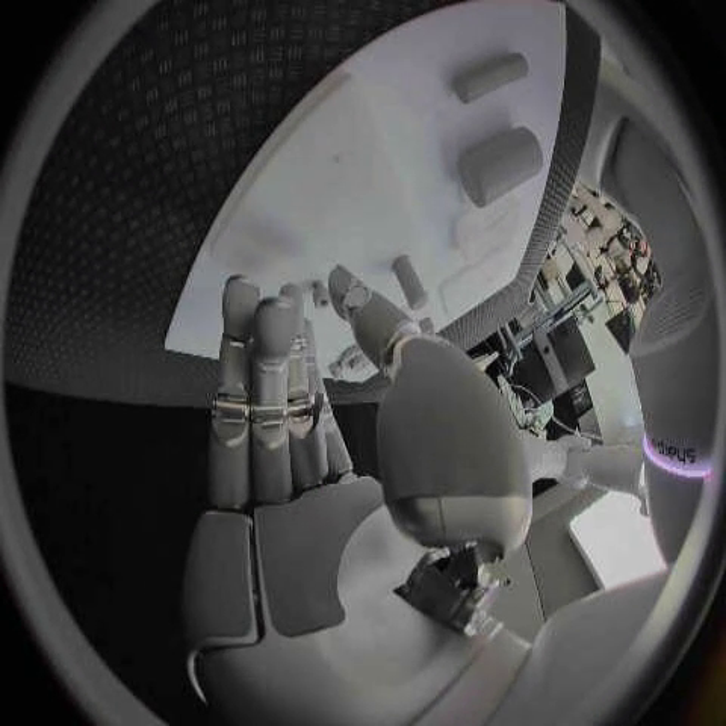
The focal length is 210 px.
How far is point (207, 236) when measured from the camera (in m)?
0.096

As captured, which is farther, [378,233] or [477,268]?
[477,268]

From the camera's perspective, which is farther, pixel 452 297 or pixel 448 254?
pixel 452 297

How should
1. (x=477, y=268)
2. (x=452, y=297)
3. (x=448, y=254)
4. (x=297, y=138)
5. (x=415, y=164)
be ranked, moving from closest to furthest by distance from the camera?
1. (x=297, y=138)
2. (x=415, y=164)
3. (x=448, y=254)
4. (x=477, y=268)
5. (x=452, y=297)

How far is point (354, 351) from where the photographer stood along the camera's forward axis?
11.17 inches

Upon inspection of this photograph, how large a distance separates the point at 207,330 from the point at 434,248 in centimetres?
22.2

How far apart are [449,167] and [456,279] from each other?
0.147 meters

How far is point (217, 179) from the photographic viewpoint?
0.254ft

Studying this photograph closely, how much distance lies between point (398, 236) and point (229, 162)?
11.8 centimetres

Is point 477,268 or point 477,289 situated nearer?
point 477,268

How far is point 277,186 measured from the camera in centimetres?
8.2

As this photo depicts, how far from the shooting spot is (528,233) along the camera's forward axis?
203 millimetres

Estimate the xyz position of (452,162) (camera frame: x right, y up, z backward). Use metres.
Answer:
(0.067, 0.112, -0.108)

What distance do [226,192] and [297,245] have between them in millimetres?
51

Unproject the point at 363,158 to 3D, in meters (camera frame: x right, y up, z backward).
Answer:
(0.003, 0.083, -0.084)

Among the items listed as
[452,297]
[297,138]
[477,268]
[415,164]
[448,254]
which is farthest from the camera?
[452,297]

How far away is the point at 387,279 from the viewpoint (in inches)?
6.92

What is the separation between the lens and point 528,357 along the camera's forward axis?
0.980 m

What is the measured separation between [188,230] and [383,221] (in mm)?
126

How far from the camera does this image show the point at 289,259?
0.399 ft

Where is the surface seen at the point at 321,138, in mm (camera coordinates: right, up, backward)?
(-16, 81, -70)

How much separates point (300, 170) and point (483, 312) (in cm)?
46.1

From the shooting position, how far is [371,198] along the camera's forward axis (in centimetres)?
10.6
